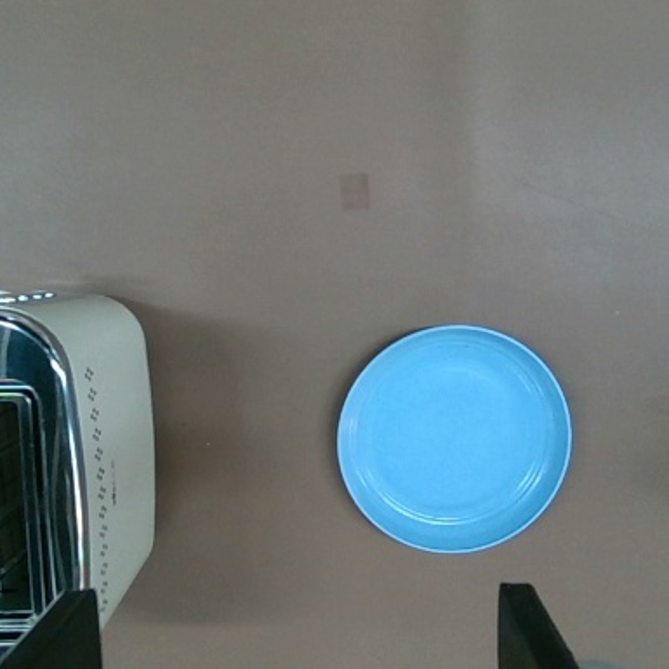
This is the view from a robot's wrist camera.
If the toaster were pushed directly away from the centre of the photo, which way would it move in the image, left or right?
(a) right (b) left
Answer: (b) left
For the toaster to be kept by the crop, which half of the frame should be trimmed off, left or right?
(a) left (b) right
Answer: (b) right
